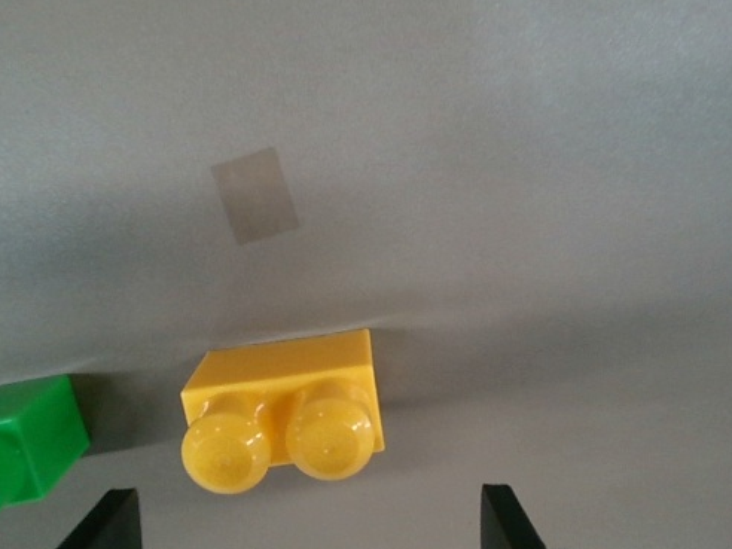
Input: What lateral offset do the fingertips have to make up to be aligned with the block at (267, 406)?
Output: 1.6 cm to the left to line up with the block at (267, 406).
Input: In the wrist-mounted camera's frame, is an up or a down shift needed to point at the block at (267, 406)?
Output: Needs to go up.
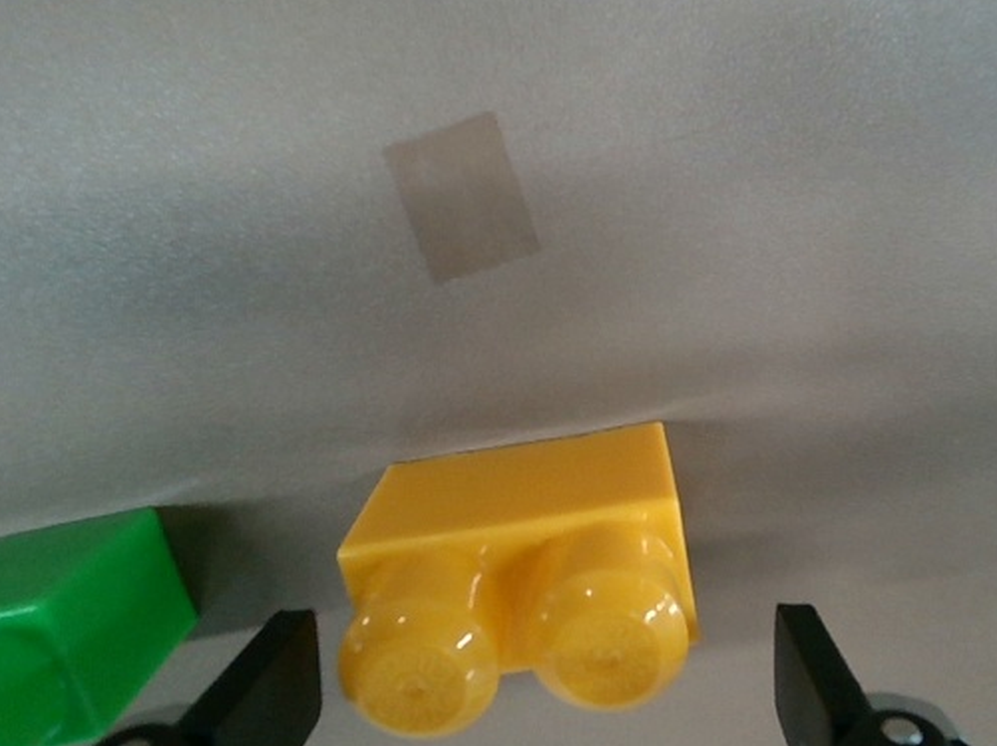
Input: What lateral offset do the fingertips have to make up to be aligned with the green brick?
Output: 8.9 cm to the left to line up with the green brick.
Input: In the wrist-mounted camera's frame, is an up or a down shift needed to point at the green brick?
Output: Needs to go up.
